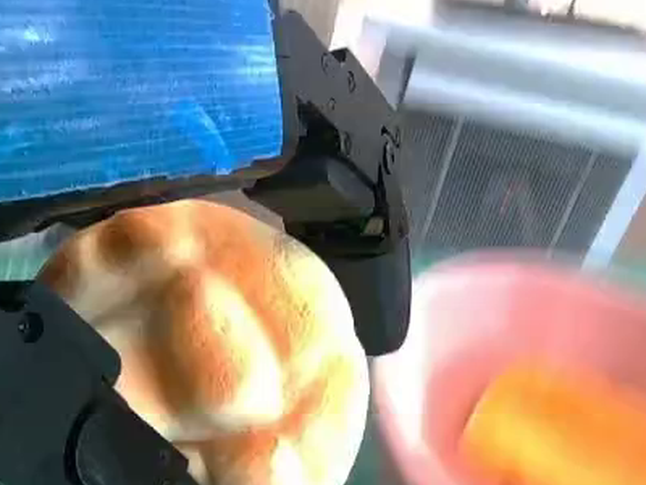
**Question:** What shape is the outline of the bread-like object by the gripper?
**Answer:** Its outline is round.

**Question:** Camera-to-point at (414, 327) range, in mm? A rough figure will do.
**Answer:** 305 mm

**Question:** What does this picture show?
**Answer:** A black robotic gripper with blue covering on part of it is at a round, browned bread-like object, with a pink container holding a blurry orange-yellow item to the right.

**Question:** Of the orange bread located at (598, 469) and the point at (569, 359), which lies nearer to the camera?
**Answer:** the orange bread located at (598, 469)

**Question:** Give me the depth of the point at (491, 401). Measure in mm. A rough figure will do.
**Answer:** 320 mm

**Question:** Is the point at (490, 471) less than 200 mm away from where the picture was taken? True or false?
**Answer:** false

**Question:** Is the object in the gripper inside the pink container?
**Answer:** No, it is held outside the pink container.

